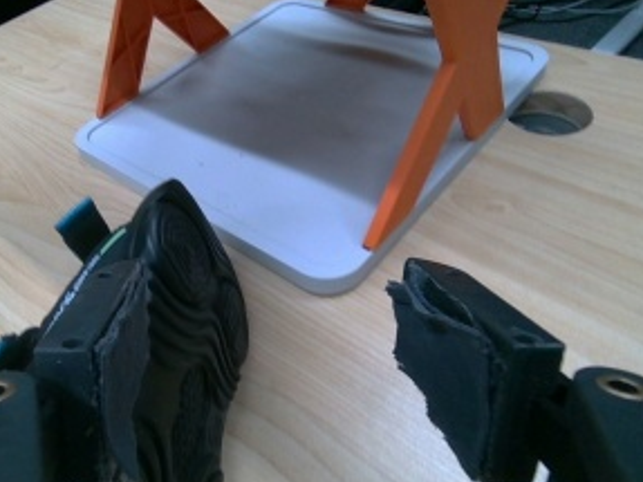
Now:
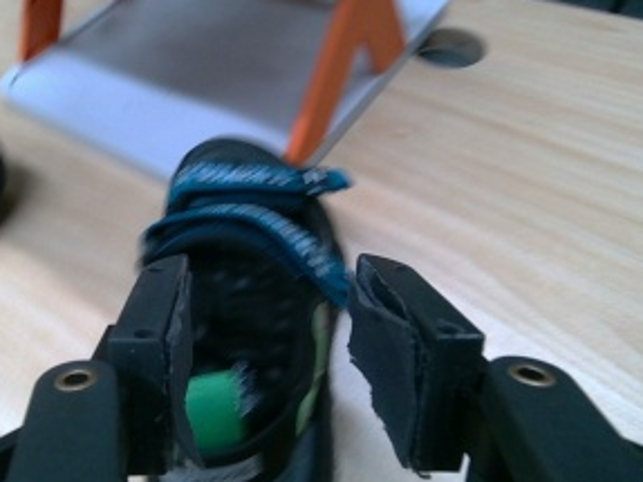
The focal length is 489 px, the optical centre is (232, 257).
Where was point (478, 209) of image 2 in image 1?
[594, 299]
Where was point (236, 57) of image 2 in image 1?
[315, 118]
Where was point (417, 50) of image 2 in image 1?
[512, 114]
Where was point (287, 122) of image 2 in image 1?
[373, 192]
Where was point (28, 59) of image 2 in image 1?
[105, 115]
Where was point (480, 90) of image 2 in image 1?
[589, 161]
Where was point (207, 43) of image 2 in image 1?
[285, 103]
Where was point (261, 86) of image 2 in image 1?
[341, 149]
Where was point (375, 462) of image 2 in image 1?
out of view
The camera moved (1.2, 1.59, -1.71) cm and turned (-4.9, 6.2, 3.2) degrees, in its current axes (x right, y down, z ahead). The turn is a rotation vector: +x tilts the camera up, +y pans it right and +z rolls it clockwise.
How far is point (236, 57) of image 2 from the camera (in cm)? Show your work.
Match in image 1: (315, 118)
Lens distortion: small
Corrected for the turn = (315, 118) rotated by (4.9, -6.2, -3.2) degrees = (254, 70)
Shift in x = 254 - 236 = 18 px
Pixels from centre = 254 - 232 = 22 px
Depth = (focal length × move right - pixels from centre × move ahead) / shift = (489 × 1.2 - 22 × (-1.71)) / 18 = (586.8 - (-37.62)) / 18 = 624.42 / 18 = 34.7 cm
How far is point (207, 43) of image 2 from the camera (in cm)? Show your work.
Match in image 1: (285, 103)
Lens distortion: small
Corrected for the turn = (285, 103) rotated by (4.9, -6.2, -3.2) degrees = (223, 55)
Shift in x = 223 - 207 = 16 px
Pixels from centre = 223 - 232 = -9 px
Depth = (focal length × move right - pixels from centre × move ahead) / shift = (489 × 1.2 - (-9) × (-1.71)) / 16 = (586.8 - 15.39) / 16 = 571.41 / 16 = 35.7 cm
